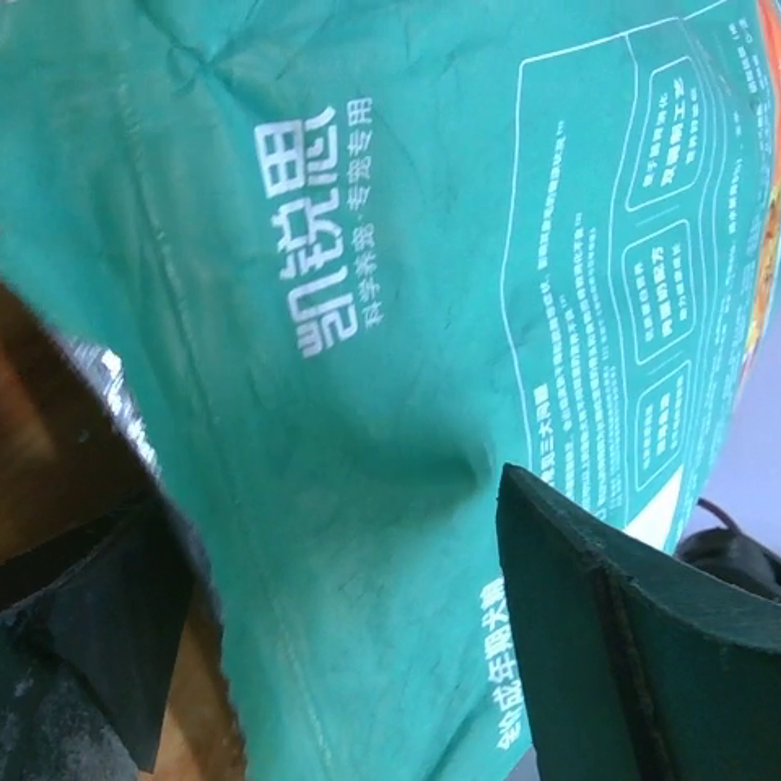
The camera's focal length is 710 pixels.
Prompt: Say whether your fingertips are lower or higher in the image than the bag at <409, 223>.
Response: Lower.

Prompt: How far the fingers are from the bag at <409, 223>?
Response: 55 mm.

